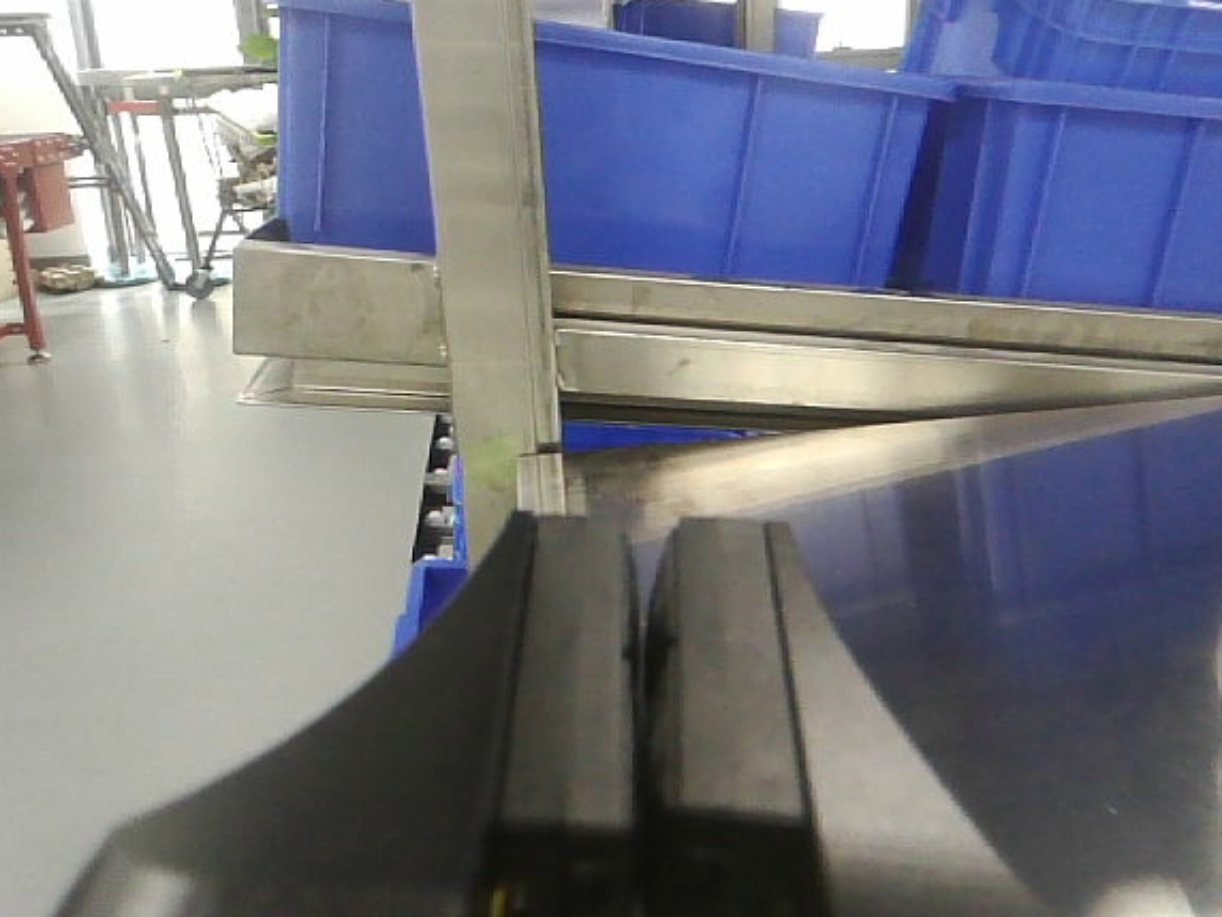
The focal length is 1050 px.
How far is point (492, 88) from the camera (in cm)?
56.0
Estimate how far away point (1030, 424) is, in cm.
65.6
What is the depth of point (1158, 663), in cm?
38.1
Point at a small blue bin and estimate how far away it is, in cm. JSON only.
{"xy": [1097, 195], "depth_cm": 70.8}
